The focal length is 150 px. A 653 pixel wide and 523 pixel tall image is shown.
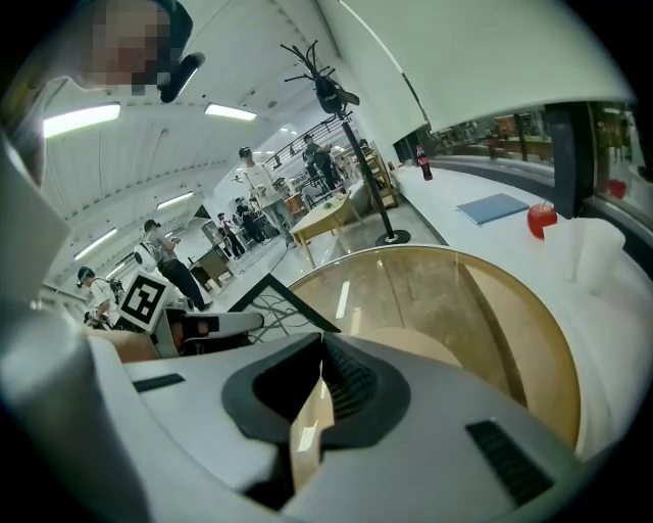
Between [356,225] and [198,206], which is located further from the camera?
[198,206]

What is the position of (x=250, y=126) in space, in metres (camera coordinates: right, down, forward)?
(-1.777, -3.212, 2.829)

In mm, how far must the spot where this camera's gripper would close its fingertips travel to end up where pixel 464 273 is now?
303

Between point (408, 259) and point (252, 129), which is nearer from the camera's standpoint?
point (408, 259)

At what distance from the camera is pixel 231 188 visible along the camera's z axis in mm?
3917

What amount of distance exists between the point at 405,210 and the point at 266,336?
187.7 centimetres

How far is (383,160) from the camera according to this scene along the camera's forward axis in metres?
2.24

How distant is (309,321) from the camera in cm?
21.1

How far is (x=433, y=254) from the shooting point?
0.29m

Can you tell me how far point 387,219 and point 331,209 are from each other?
1.471 feet

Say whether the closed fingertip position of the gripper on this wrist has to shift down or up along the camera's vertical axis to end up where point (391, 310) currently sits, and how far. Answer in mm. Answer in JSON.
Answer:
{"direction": "down", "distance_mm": 96}

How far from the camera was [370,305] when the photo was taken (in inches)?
17.69

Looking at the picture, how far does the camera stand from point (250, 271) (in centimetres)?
270.9

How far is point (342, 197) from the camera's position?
4.547 feet

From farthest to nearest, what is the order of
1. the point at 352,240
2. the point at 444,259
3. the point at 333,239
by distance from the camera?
the point at 333,239 → the point at 352,240 → the point at 444,259

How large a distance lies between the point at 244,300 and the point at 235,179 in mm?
5078

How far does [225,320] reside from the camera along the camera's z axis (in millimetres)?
173

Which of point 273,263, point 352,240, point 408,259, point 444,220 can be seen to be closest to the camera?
point 408,259

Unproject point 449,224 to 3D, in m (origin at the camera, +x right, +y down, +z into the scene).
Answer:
(0.585, -0.167, 0.604)

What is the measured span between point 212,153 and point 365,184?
12.591 feet

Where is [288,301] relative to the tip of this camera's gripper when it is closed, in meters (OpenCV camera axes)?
(-0.048, 0.010, 0.119)

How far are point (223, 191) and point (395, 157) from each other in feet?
14.72

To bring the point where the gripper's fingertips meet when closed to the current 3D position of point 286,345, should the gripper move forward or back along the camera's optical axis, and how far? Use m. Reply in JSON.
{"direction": "back", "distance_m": 0.025}

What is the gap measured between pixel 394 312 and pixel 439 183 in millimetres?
855

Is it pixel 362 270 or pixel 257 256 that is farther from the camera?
pixel 257 256

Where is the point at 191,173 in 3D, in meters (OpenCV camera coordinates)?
(-3.371, -2.198, 2.899)

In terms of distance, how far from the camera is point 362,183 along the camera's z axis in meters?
2.04
